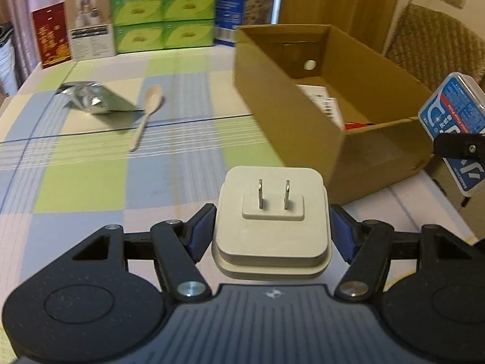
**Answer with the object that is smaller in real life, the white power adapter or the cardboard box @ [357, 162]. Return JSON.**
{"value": "white power adapter"}

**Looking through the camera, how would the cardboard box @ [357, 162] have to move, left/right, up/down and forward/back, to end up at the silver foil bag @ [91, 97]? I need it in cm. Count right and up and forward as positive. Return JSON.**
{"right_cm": -41.5, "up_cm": 10.2, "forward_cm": 10.9}

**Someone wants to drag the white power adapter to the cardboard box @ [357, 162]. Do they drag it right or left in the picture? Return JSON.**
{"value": "right"}

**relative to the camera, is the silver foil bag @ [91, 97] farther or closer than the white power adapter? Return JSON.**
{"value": "farther"}

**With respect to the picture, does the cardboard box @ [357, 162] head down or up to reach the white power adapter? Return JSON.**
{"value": "down"}

